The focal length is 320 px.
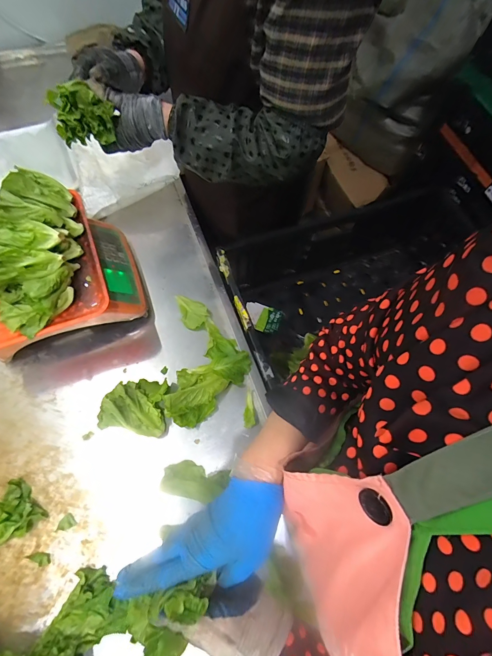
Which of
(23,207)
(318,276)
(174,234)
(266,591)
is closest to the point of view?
(266,591)

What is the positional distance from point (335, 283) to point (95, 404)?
27.33 inches

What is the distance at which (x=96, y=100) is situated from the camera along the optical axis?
1.570 feet

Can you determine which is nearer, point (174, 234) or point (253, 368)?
point (253, 368)

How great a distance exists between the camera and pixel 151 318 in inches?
26.10

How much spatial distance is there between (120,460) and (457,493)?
54.1cm

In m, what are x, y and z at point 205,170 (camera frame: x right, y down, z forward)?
(-0.068, -0.260, 0.538)

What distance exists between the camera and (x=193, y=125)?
1.625 ft

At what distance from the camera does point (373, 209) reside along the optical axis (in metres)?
0.830

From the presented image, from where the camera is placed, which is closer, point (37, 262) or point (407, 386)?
point (407, 386)

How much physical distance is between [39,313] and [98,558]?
40.1 cm

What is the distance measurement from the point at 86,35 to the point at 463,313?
1318mm

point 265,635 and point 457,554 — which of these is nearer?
point 457,554

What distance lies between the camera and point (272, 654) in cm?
28.5

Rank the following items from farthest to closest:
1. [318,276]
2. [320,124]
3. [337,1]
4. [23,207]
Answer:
[318,276] → [23,207] → [320,124] → [337,1]

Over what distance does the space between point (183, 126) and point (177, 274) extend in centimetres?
28.8

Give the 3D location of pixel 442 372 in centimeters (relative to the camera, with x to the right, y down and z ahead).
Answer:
(11.5, 2.7, 18.7)

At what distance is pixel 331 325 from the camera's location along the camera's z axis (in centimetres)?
42.1

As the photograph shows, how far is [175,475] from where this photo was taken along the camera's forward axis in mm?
528

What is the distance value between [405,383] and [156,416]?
44.8 cm

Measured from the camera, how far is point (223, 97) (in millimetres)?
538

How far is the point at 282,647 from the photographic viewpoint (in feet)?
0.949

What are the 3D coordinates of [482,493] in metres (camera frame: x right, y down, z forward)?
(0.117, 0.082, 0.157)
